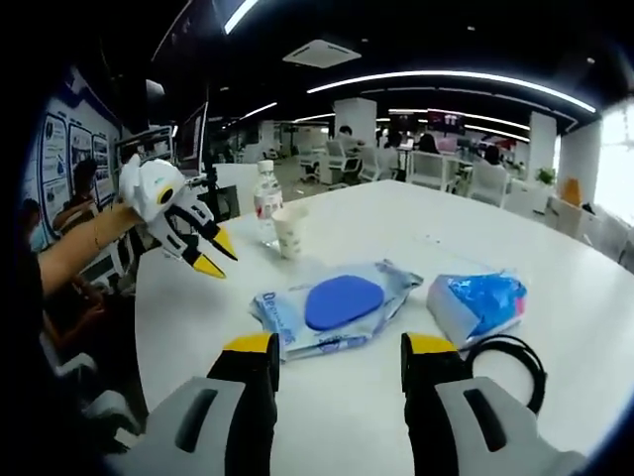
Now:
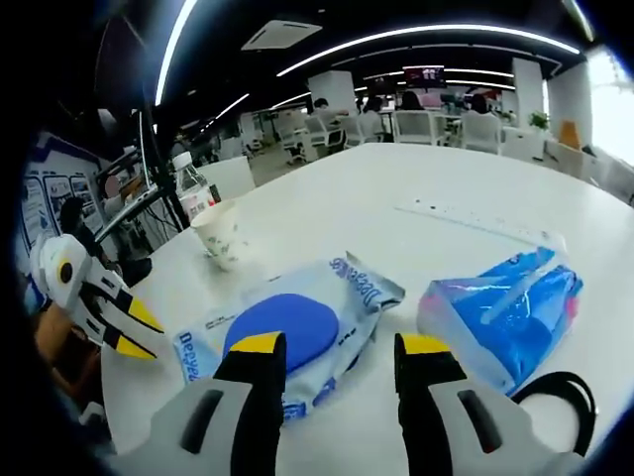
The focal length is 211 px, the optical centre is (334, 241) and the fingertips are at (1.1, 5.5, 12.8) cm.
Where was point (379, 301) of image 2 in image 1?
[410, 282]
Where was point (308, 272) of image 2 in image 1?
[361, 265]
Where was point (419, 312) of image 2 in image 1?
[430, 293]
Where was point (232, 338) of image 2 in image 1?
[311, 298]
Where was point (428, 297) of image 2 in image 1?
[436, 284]
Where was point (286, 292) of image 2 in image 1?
[349, 274]
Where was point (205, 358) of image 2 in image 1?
[286, 311]
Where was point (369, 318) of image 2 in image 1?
[403, 291]
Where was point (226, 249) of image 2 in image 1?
[296, 242]
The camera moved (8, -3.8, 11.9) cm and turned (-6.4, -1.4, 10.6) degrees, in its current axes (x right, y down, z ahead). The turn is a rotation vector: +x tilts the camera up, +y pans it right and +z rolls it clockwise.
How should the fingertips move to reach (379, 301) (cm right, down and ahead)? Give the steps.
In image 1: (410, 282)
Lens distortion: small
Without the rotation = (410, 282) rotated by (6.4, 1.4, -10.6) degrees = (419, 243)
Shift in y = 243 - 301 = -58 px
Pixels from centre = 243 - 241 = 2 px
Depth = (focal length * move down - pixels from centre * move ahead) / shift = (211 * (-3.8) - 2 * 11.9) / (-58) = (-801.8 - 23.8) / (-58) = -825.6 / (-58) = 14.2 cm
Right of the camera: about 3.2 cm
Down from the camera: about 4.2 cm
From the fingertips = (right, down, depth) - fingertips = (3.2, 4.2, 14.2) - (1.1, 5.5, 12.8) = (2.1, -1.3, 1.4) cm
Between the fingers? maybe
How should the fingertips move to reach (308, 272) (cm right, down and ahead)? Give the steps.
In image 1: (361, 265)
Lens distortion: small
Without the rotation = (361, 265) rotated by (6.4, 1.4, -10.6) degrees = (368, 236)
Shift in x = 368 - 308 = 60 px
Pixels from centre = 368 - 334 = 34 px
Depth = (focal length * move right - pixels from centre * move ahead) / shift = (211 * 8 - 34 * 11.9) / 60 = (1688 - 404.6) / 60 = 1283.4 / 60 = 21.4 cm
Right of the camera = (x - centre x) * depth / focal length = (308 - 334) * 21.4 / 211 = -2.6 cm
Down from the camera = (y - centre y) * depth / focal length = (272 - 241) * 21.4 / 211 = 3.1 cm
From the fingertips = (right, down, depth) - fingertips = (-2.6, 3.1, 21.4) - (1.1, 5.5, 12.8) = (-3.7, -2.4, 8.6) cm
Between the fingers? no
